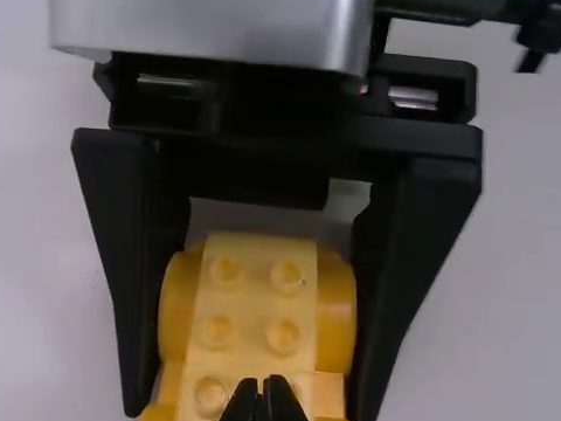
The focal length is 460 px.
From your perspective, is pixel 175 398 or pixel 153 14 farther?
pixel 175 398

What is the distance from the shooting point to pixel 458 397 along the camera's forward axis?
0.469ft

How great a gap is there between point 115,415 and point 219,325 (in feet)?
0.177

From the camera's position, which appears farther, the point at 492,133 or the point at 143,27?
the point at 492,133

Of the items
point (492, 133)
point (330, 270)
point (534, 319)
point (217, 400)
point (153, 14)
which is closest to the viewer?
point (153, 14)

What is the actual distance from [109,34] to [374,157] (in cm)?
6.9

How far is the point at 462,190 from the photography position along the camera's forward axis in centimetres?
11.0

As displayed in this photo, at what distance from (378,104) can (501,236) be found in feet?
0.322

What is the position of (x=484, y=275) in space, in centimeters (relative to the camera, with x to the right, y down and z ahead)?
(7.5, 2.4, 17.0)

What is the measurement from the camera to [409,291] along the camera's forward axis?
4.53 inches

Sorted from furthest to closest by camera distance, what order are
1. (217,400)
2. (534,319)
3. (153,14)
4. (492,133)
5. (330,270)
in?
(492,133)
(534,319)
(330,270)
(217,400)
(153,14)

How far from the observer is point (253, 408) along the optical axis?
7.5cm

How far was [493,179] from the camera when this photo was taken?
7.77 inches

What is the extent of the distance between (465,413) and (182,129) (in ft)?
0.392

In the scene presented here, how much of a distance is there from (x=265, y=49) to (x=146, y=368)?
9.3 centimetres

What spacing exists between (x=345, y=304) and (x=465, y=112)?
5.8cm

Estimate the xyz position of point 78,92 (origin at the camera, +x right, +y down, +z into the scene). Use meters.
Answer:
(-0.099, -0.058, 0.222)

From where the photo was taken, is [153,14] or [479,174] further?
[479,174]

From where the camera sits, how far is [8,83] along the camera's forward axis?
0.736ft

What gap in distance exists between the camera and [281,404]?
0.076 m

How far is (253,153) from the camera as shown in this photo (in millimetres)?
123

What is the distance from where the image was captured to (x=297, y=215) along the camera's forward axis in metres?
0.182

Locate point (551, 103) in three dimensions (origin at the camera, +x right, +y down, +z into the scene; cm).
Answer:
(13.0, -5.1, 22.8)
